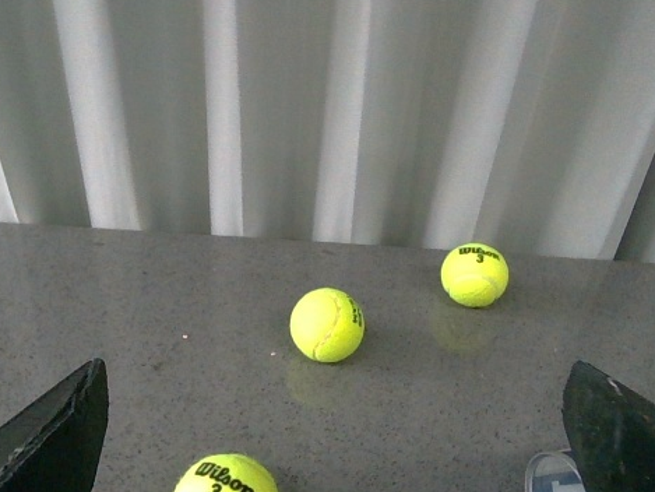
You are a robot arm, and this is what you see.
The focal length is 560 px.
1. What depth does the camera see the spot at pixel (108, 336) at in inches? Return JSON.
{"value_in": 20.1}
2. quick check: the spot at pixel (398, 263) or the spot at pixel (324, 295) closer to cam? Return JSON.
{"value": "spot at pixel (324, 295)"}
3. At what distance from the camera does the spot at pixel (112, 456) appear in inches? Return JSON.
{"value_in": 15.5}
